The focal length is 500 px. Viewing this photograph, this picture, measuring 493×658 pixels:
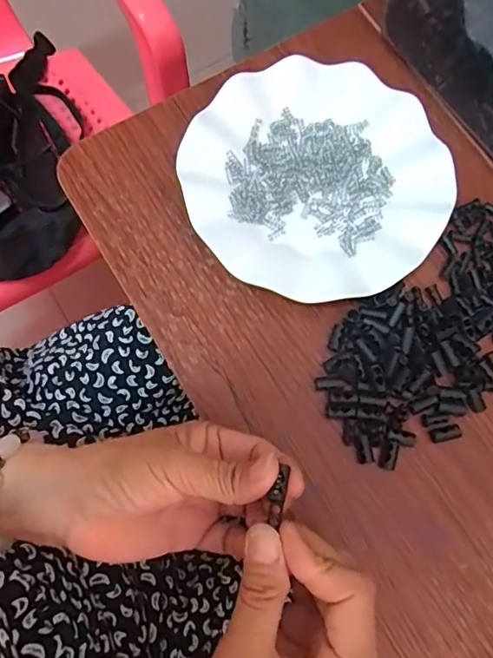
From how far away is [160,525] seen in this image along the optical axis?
0.926 ft

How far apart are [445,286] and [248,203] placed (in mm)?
154

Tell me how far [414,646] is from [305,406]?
0.513ft

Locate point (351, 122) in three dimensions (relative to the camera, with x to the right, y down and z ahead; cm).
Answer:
(8.0, -15.8, 38.4)

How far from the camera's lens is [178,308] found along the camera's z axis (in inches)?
13.95

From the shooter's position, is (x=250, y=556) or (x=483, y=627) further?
(x=483, y=627)

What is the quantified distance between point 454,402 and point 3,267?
1.599 ft

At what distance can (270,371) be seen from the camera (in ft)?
1.127

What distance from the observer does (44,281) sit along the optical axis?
60.0cm

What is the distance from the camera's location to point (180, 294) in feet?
1.172

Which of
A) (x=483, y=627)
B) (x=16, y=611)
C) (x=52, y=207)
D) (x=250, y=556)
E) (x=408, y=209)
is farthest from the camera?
(x=52, y=207)

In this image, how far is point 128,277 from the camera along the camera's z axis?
1.172 feet

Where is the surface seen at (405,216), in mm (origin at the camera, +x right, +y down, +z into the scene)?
(115, -81, 362)

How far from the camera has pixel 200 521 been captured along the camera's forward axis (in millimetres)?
296

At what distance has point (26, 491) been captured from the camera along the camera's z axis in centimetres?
26.0

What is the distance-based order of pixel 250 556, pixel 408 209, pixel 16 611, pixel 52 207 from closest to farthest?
pixel 250 556
pixel 16 611
pixel 408 209
pixel 52 207

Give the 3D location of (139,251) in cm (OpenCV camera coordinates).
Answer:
(-7.7, -5.6, 36.3)

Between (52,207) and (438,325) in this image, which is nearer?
(438,325)

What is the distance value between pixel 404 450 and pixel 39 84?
2.054ft

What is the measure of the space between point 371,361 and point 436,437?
0.216 ft

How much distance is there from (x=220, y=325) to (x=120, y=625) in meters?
0.224

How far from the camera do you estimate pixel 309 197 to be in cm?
37.1
